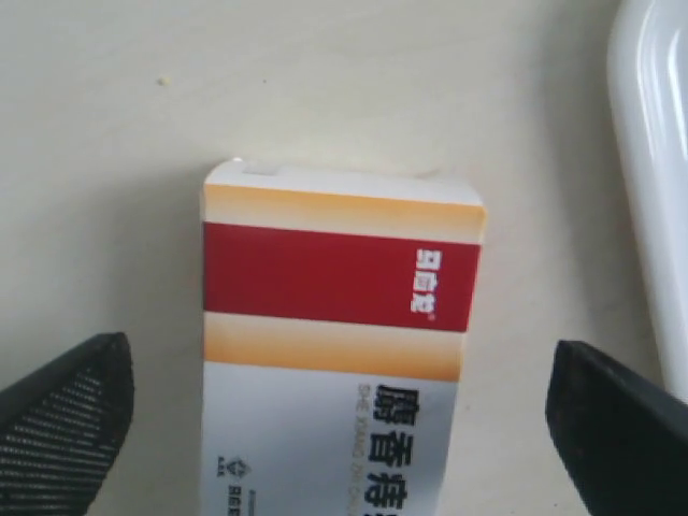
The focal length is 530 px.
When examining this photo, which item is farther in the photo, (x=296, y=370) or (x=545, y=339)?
(x=545, y=339)

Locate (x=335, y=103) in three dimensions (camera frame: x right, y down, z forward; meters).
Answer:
(-0.002, -0.033, 0.134)

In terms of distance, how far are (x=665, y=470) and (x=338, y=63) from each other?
0.105 metres

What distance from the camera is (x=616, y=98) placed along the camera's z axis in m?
0.124

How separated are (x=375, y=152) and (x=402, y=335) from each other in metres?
0.048

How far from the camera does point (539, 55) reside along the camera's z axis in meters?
0.130

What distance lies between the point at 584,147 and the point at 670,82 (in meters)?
0.023

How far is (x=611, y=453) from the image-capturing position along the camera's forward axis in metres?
0.096

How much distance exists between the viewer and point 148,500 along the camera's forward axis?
0.166 meters

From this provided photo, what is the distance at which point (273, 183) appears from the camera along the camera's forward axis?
110mm

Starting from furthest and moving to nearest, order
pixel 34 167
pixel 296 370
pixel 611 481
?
pixel 34 167, pixel 296 370, pixel 611 481

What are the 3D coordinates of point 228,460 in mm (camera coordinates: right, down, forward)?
(-27, 53, 126)

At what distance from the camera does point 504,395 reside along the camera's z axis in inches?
6.07

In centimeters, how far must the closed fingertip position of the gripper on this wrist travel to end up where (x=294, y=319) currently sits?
1.8

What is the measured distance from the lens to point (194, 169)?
0.139 meters

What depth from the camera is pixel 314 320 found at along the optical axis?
11.5cm

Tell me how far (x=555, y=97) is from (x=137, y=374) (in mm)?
137

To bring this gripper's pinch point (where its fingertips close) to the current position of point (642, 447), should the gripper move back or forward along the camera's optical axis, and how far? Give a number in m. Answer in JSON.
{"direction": "back", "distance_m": 0.032}

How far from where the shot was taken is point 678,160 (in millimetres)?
132

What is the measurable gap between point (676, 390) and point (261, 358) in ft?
0.365

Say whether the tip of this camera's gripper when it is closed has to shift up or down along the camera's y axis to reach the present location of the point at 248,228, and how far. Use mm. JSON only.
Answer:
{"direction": "up", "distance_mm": 33}

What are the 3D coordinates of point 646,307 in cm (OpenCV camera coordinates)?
(8.3, 2.0, 14.6)

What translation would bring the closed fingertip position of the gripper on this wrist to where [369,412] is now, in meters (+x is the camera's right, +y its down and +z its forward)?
(0.005, 0.009, 0.002)

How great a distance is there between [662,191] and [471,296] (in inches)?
2.28

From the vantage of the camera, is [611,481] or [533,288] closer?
[611,481]

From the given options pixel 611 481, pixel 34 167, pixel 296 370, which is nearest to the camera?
pixel 611 481
